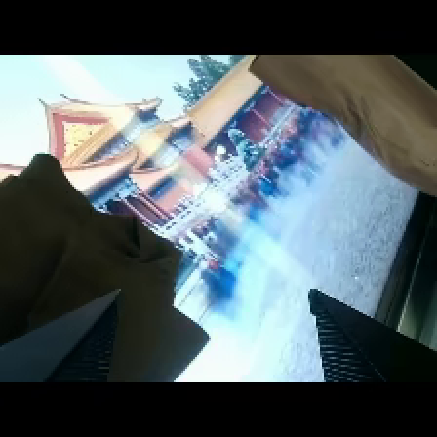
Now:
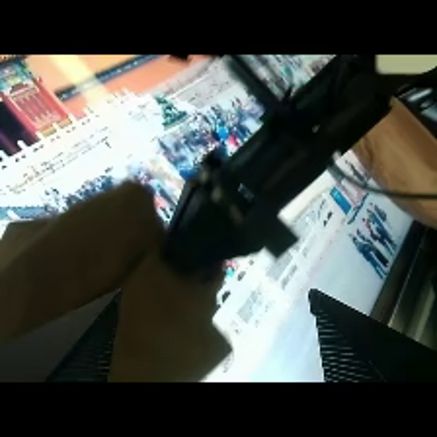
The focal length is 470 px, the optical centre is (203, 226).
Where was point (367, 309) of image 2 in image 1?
[370, 311]
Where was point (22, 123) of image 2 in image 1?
out of view
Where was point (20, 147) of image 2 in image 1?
out of view
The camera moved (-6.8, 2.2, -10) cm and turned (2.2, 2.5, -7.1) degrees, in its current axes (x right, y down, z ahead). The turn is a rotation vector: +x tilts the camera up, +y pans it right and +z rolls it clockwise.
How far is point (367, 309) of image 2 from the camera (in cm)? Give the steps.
Match in image 1: (370, 311)
Lens distortion: small
Corrected for the turn = (370, 311) rotated by (-2.2, -2.5, 7.1) degrees = (336, 347)
Disparity in y = 347 - 309 = 38 px
Pixels from centre = 347 - 226 = 121 px
Depth = (focal length * move down - pixels from centre * move ahead) / disparity = (470 * 2.2 - 121 * (-10)) / 38 = (1034 - (-1210)) / 38 = 2244 / 38 = 59.1 cm
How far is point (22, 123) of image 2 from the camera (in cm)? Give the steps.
Match in image 1: out of view, so can't triangulate
Depth by eye: about 42.1 cm
